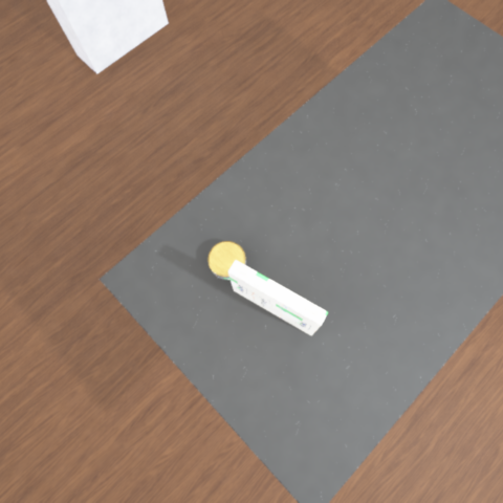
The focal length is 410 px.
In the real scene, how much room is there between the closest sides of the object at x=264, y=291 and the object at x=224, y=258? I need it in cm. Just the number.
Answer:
1.0
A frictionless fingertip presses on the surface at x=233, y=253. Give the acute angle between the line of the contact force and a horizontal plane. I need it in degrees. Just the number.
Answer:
90
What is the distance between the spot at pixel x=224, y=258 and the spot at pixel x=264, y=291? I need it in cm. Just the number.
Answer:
18.7
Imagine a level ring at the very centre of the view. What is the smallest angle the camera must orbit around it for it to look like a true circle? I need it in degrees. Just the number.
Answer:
19
